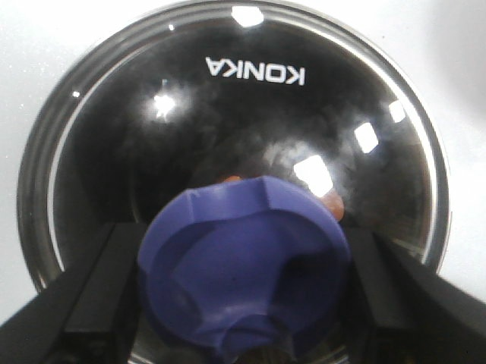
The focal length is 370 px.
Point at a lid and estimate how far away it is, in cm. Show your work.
Pixel: (208, 92)
Edge pixels: (26, 150), (432, 128)
Span in pixels = sqrt((432 - 26)^2 + (150 - 128)^2) = 407 px
Physical span: about 16.5 cm
Depth = focal length * physical span / span in pixels = 370 * 16.5 / 407 = 15.0 cm
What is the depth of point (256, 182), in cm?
8.6
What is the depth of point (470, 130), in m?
0.255
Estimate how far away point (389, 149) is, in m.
0.156
